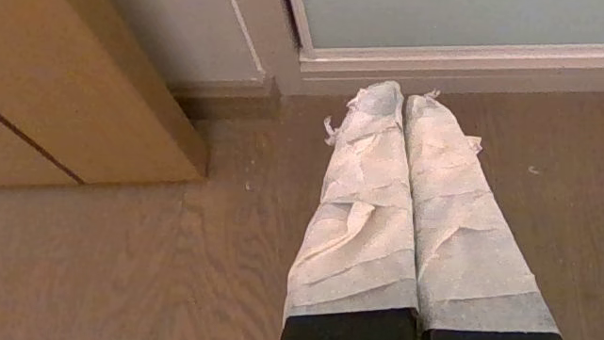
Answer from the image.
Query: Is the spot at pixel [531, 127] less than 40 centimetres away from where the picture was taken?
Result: no
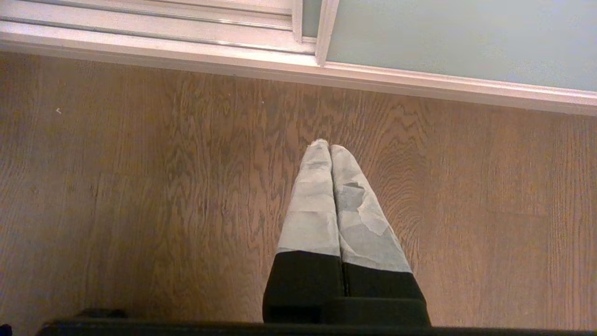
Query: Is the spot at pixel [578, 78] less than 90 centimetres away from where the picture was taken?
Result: yes
